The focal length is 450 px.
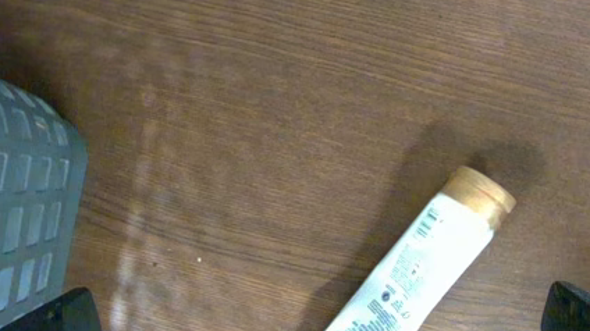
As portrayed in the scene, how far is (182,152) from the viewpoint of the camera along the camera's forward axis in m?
0.37

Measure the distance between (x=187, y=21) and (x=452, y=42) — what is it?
0.22m

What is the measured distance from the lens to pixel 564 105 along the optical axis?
13.30 inches

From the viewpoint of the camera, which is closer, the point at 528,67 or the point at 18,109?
the point at 18,109

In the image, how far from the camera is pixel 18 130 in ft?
0.92

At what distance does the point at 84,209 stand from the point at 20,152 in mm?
110

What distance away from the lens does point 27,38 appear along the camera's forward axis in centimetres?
39.2

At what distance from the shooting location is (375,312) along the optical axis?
1.054 ft

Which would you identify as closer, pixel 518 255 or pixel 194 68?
pixel 518 255

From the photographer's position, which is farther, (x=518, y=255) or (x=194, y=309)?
(x=194, y=309)

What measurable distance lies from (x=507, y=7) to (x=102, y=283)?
15.50 inches

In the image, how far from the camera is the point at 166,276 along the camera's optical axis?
1.216 feet

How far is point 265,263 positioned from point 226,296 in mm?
41

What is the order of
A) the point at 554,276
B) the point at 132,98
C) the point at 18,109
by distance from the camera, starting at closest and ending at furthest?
the point at 18,109, the point at 554,276, the point at 132,98

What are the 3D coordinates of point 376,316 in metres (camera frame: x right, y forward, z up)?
(0.058, 0.319, -0.107)

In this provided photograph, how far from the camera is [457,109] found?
34.8cm

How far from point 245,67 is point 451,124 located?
0.561 feet

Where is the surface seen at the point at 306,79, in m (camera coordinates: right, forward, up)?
(0.010, 0.362, 0.069)

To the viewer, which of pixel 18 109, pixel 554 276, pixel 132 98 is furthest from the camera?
pixel 132 98

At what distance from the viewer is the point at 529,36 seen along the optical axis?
34.3cm

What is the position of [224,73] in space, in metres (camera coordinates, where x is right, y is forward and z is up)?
(-0.057, 0.371, 0.076)

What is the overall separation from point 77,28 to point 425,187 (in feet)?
1.04

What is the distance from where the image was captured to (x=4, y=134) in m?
0.27
